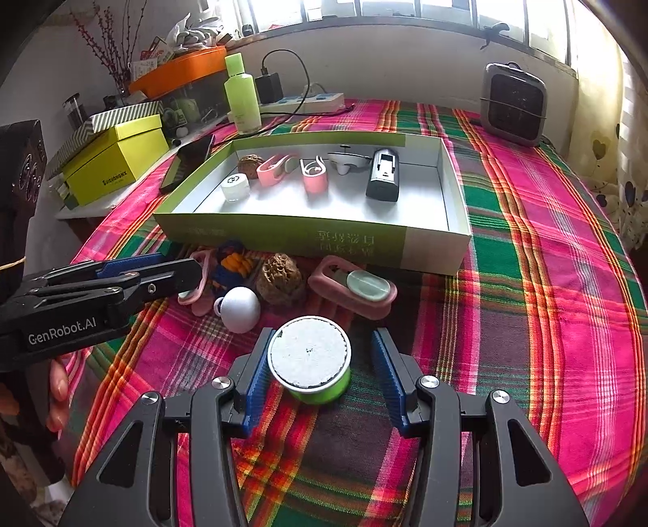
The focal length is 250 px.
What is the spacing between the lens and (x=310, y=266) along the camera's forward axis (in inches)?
6.37

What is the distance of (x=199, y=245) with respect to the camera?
0.640 feet

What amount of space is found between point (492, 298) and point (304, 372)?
0.122 metres

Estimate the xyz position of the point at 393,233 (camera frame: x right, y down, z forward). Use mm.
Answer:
(39, -21, 131)

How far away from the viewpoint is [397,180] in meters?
0.188

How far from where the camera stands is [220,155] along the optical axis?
24.9 cm

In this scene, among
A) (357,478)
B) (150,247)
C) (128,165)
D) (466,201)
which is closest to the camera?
(357,478)

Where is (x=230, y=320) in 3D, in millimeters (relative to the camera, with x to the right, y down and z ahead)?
(-50, 26, 127)

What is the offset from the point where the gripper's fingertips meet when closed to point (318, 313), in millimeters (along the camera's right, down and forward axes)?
(-3, -13, 14)

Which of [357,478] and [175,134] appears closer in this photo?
[357,478]

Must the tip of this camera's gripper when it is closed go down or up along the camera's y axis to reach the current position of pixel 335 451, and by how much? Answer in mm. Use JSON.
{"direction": "down", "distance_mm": 47}

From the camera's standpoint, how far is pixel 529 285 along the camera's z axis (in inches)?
5.08

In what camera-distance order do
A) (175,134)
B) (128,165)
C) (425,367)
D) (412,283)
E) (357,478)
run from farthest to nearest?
(175,134)
(128,165)
(412,283)
(425,367)
(357,478)

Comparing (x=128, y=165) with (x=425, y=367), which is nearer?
(x=425, y=367)

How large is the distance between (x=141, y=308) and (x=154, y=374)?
61mm

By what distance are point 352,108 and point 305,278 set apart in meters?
0.413

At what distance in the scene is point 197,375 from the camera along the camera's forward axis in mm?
125

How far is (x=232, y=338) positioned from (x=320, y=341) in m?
0.067

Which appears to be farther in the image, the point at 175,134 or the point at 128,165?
the point at 175,134

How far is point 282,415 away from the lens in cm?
10.8

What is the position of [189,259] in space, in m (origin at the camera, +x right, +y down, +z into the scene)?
(-0.078, -0.008, 0.133)

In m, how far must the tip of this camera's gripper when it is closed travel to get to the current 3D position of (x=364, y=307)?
0.028

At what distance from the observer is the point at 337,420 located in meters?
0.104

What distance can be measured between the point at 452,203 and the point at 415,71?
0.502m

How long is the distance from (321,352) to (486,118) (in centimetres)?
43.5

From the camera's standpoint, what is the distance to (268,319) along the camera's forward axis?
14.5cm

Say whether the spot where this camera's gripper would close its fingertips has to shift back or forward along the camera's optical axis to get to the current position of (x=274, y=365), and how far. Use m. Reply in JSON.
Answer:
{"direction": "back", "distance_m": 0.036}
